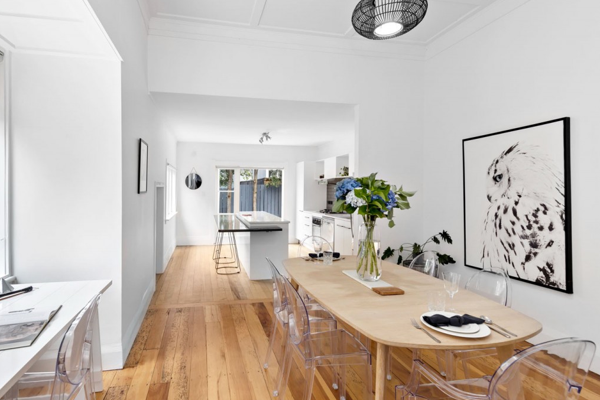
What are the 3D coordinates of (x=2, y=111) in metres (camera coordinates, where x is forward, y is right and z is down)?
(2.03, -1.92, -0.57)

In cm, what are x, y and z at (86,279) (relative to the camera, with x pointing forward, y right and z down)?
(220, -151, 56)

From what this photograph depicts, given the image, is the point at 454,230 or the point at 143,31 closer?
the point at 143,31

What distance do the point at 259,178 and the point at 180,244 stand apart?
8.28ft

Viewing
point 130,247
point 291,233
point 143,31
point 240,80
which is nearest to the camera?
point 130,247

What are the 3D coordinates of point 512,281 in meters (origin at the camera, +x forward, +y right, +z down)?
(3.02, 1.90, 0.74)

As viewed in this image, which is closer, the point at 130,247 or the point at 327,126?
the point at 130,247

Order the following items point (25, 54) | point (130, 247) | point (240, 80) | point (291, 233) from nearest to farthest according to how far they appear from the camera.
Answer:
point (25, 54) → point (130, 247) → point (240, 80) → point (291, 233)

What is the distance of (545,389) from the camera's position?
41.8 inches

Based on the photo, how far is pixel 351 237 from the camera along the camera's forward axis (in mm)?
5648

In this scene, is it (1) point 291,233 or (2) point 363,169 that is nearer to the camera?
(2) point 363,169

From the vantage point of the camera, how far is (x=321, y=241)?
3.41 meters

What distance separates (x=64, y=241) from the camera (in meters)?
2.18

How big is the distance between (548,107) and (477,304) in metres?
1.95

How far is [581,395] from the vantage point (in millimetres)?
2153

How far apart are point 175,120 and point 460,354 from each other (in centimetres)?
473

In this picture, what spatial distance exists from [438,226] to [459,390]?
9.21ft

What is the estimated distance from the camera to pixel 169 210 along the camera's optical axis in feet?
21.4

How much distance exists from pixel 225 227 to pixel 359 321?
3.55 meters

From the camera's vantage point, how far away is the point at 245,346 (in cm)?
269

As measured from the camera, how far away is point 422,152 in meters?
4.16

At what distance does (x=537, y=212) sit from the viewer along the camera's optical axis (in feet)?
9.15

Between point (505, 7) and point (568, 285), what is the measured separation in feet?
8.06
